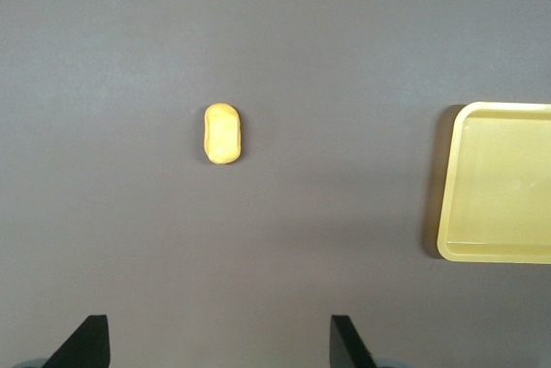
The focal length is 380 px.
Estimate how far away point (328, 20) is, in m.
0.578
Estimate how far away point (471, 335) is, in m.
0.674
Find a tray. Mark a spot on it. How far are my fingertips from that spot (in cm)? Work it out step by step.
Where the fingertips would meet: at (219, 340), depth ≈ 16.4 cm
Tray: at (496, 213), depth ≈ 63.2 cm
Ahead = object depth - fingertip depth = 63.2 - 16.4 = 46.8 cm
Right of the fingertips ≈ 43.9 cm
Down from the fingertips ≈ -3.7 cm
Total distance = √(ahead² + right² + down²) = √(46.8² + 43.9² + (-3.7)²) = 64.3 cm
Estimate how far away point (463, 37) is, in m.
0.579
